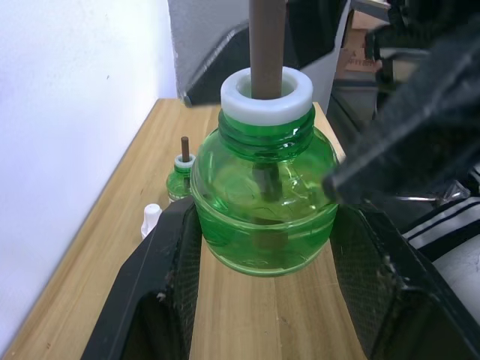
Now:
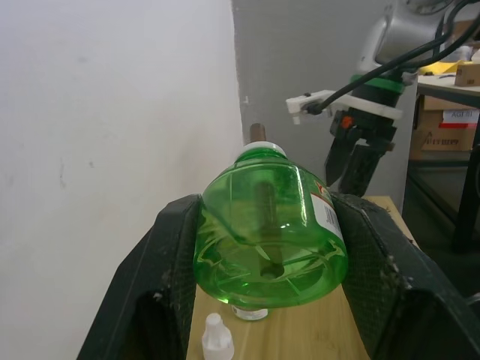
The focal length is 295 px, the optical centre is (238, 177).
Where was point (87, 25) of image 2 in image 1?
out of view
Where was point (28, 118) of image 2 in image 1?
out of view
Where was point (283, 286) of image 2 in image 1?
moved
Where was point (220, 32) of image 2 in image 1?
out of view
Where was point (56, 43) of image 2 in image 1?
out of view
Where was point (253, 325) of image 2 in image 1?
hidden
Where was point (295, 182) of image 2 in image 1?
moved
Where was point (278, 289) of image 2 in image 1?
moved
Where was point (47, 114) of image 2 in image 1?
out of view
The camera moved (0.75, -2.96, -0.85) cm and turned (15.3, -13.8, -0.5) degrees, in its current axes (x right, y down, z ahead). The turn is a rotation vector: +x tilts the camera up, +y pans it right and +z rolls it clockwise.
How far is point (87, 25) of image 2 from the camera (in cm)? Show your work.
Match in image 1: out of view, so can't triangulate
Depth ~ 21.9 cm
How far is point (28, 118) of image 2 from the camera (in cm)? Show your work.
Match in image 1: out of view, so can't triangulate
Depth ~ 16.5 cm
